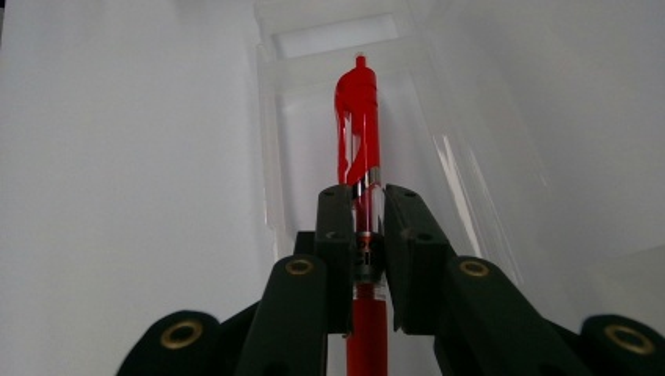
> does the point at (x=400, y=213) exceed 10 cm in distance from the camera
nope
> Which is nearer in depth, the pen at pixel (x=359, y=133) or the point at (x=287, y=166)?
The pen at pixel (x=359, y=133) sits closer.
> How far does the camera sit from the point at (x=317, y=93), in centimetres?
The point at (x=317, y=93) sits about 16.5 cm away.
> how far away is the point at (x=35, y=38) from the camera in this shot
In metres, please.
It's 0.206 m away.
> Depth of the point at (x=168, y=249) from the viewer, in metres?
0.139 m.
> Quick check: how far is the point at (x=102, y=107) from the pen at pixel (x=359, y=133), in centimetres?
Close to 14.8 cm.
